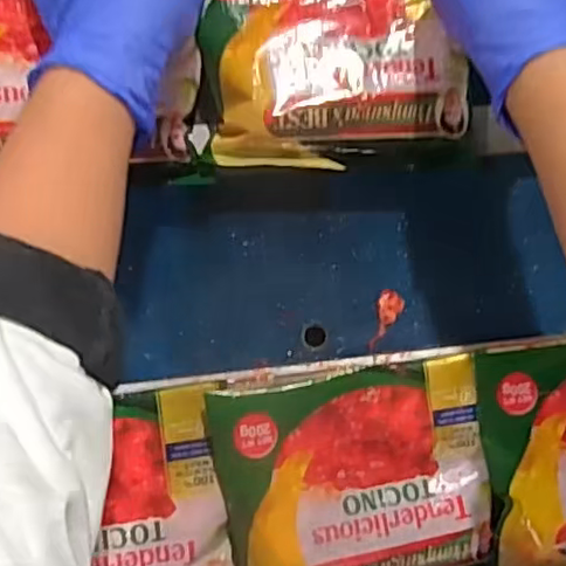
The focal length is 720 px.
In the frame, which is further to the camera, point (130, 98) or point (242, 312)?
point (242, 312)

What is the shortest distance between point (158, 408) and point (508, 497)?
191 millimetres

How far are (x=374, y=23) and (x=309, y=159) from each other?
81 mm

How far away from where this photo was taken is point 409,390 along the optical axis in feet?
1.22

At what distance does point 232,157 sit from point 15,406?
0.20 meters

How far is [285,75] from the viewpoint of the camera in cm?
37.2

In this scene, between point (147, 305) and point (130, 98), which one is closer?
point (130, 98)

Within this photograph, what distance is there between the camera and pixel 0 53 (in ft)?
1.22

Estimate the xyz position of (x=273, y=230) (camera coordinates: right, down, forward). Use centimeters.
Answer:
(-0.5, -2.9, 41.2)

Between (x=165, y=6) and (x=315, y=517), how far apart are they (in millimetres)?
253

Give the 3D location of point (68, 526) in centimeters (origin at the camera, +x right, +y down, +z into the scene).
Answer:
(-6.7, 7.6, 22.6)

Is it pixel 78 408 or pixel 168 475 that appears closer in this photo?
pixel 78 408

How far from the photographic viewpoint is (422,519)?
0.37m

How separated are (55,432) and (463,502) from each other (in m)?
0.23

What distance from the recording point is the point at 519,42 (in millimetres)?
309

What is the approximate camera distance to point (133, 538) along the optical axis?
355 mm

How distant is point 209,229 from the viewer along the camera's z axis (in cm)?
40.7

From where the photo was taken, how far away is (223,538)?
0.37 metres

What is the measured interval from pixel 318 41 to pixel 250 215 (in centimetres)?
10.1

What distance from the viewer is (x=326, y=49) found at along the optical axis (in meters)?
0.38

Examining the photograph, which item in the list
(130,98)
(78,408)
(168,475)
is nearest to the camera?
(78,408)

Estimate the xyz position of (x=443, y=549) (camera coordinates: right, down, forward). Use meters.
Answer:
(0.084, 0.139, 0.369)

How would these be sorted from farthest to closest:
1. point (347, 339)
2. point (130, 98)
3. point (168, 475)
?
point (347, 339), point (168, 475), point (130, 98)
